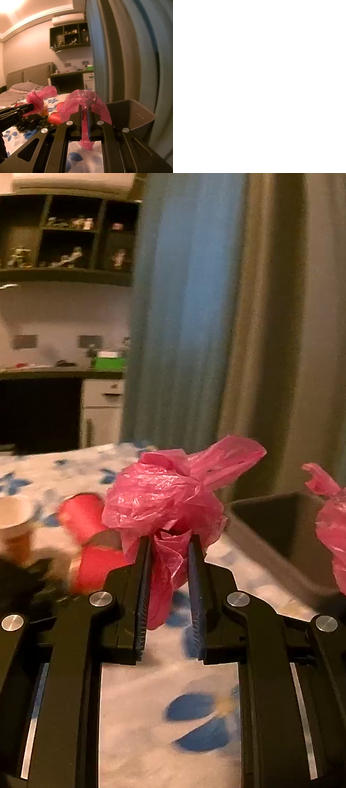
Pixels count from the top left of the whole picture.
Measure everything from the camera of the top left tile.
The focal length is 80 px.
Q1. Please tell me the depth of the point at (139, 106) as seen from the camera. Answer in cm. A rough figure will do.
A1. about 37 centimeters

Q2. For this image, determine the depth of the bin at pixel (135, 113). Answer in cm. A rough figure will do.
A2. about 40 centimeters

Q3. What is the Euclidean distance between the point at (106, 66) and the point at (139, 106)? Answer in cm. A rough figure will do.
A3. about 41 centimeters

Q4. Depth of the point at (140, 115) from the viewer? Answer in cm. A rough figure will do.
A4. about 35 centimeters

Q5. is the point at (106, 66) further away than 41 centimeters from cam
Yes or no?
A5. yes

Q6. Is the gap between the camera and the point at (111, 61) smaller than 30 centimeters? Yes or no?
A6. no

